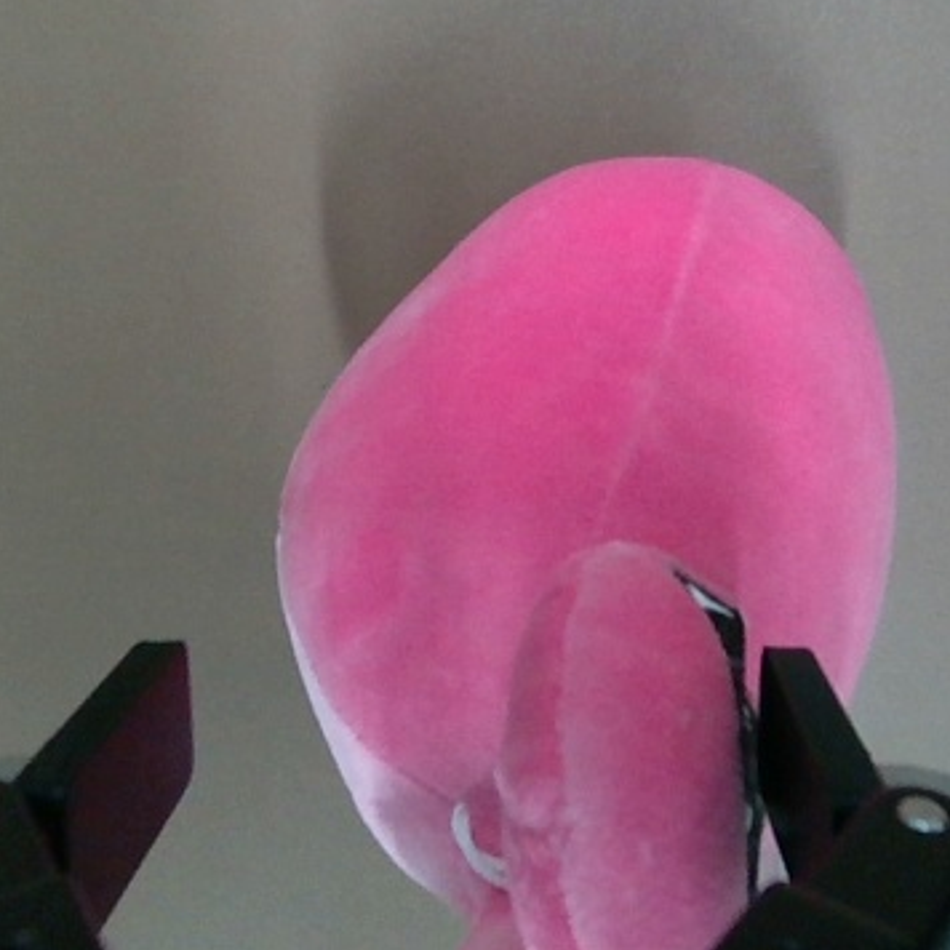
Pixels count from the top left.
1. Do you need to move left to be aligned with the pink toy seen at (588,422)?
No.
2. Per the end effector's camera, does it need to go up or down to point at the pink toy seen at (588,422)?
Up.
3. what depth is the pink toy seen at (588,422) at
About 17.4 centimetres.
